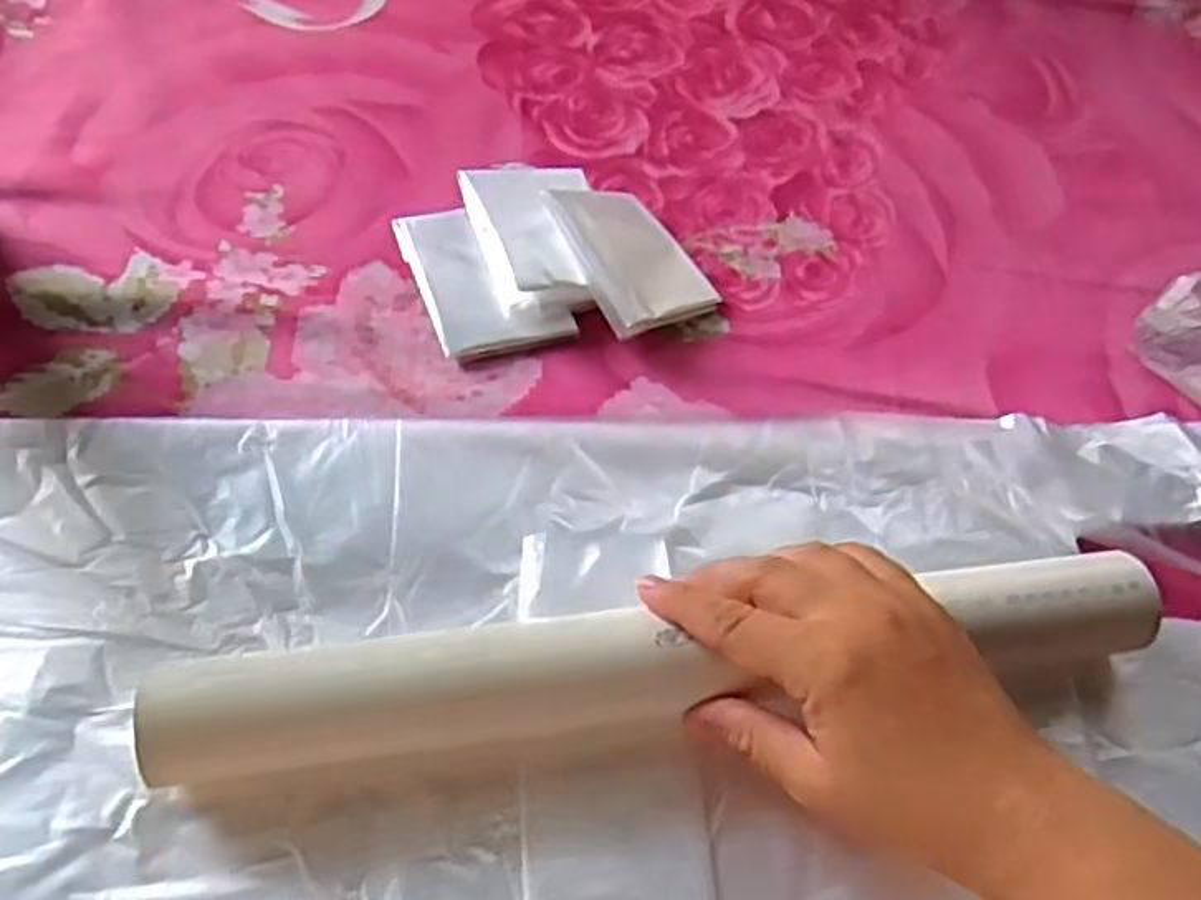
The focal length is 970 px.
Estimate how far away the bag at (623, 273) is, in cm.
47.7
